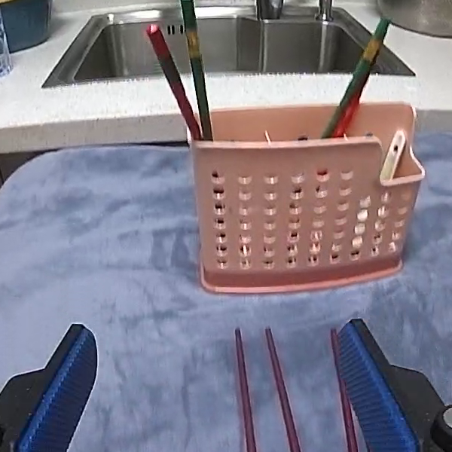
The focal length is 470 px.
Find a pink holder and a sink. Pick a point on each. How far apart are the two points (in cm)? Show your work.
Pink holder: pixel (304, 207), depth ~ 34.3 cm
Sink: pixel (229, 41), depth ~ 99.1 cm
Difference in the image plane ~ 36.9 cm
Depth difference = 99.1 - 34.3 = 64.8 cm
Straight-line distance = sqrt(difference in the image plane**2 + depth difference**2) = sqrt(36.9**2 + 64.8**2) = 74.6 cm
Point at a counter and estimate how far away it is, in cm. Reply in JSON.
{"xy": [33, 124], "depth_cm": 55.9}
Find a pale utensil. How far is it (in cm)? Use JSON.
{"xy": [395, 154], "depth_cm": 38.1}
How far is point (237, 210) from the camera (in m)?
0.35
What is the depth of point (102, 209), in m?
0.50
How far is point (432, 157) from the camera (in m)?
0.55
